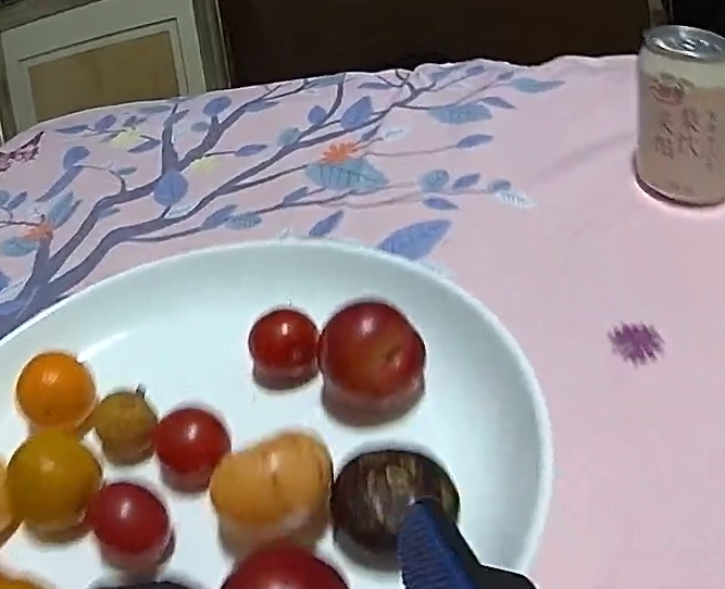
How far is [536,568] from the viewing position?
20.5 centimetres

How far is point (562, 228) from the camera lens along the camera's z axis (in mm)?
360

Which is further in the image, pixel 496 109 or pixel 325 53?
pixel 325 53

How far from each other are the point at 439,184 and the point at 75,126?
0.403 meters

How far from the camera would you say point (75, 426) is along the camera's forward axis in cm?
26.1

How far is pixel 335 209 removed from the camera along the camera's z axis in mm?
407

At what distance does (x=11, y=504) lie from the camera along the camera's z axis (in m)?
0.218

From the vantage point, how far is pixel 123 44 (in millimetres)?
1285

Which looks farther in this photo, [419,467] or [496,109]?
[496,109]

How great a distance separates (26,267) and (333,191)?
0.213 metres

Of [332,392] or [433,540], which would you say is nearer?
[433,540]

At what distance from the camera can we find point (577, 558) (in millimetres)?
206

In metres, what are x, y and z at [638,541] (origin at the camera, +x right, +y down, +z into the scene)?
(0.099, 0.081, 0.206)

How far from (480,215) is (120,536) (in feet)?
0.862

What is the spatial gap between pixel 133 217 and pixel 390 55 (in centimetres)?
93.2

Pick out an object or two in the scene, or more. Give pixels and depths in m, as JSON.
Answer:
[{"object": "drink can", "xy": [687, 112], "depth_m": 0.330}, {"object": "pale orange fruit", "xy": [271, 480], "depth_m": 0.198}]

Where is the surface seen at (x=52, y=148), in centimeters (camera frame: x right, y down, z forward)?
(-29.0, -14.5, 58.1)

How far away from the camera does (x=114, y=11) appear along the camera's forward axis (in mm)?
1260
